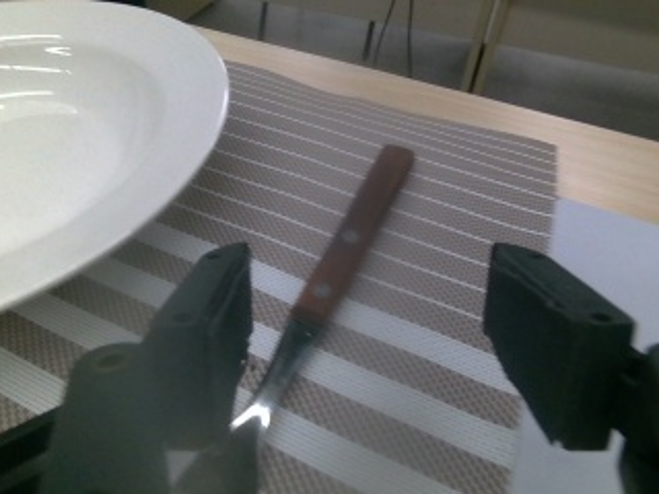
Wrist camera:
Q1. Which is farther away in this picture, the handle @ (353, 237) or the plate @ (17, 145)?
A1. plate

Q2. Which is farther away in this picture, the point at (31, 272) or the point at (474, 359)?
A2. point at (474, 359)

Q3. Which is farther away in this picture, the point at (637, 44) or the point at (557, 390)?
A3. point at (637, 44)

